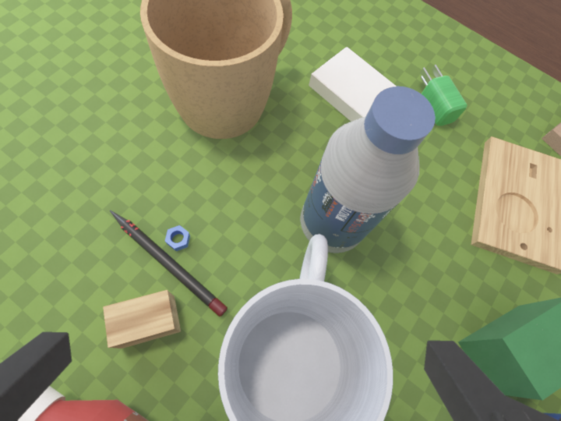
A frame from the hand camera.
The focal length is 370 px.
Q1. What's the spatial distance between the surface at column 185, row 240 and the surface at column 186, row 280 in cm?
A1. 3.0 centimetres

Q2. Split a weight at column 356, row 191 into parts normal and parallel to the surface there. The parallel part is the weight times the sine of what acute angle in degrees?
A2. 64 degrees

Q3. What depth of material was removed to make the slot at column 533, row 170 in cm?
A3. 0.7 centimetres

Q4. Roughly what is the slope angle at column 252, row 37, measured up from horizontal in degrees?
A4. 86 degrees

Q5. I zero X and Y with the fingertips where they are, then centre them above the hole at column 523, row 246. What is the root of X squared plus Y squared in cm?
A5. 24.0 centimetres

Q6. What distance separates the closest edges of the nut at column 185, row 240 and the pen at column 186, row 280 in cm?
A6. 0.5 centimetres

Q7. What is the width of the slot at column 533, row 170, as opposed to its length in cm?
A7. 0.7 centimetres

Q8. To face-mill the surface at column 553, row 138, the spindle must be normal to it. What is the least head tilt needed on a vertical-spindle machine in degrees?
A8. 90 degrees

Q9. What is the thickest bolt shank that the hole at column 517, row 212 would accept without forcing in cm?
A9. 3.7 centimetres

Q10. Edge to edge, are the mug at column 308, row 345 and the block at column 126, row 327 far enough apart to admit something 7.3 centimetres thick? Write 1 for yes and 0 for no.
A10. 0

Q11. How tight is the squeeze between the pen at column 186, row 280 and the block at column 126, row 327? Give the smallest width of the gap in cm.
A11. 1.0 centimetres

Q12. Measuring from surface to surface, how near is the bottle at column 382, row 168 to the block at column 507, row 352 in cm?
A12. 10.4 centimetres

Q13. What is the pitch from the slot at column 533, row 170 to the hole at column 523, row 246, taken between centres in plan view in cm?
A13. 7.6 centimetres

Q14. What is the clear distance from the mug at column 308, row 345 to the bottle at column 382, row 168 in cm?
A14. 0.8 centimetres

